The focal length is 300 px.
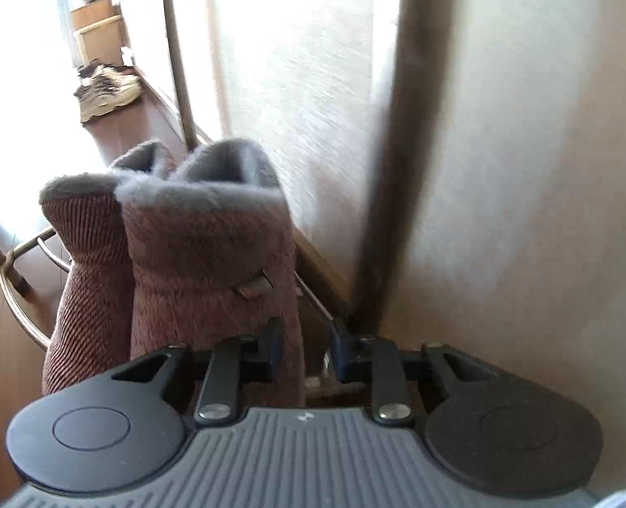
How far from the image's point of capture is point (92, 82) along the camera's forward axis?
0.675 m

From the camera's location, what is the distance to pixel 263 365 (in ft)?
0.278

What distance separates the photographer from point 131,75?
0.772 metres

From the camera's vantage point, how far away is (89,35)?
986mm

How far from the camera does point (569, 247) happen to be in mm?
85
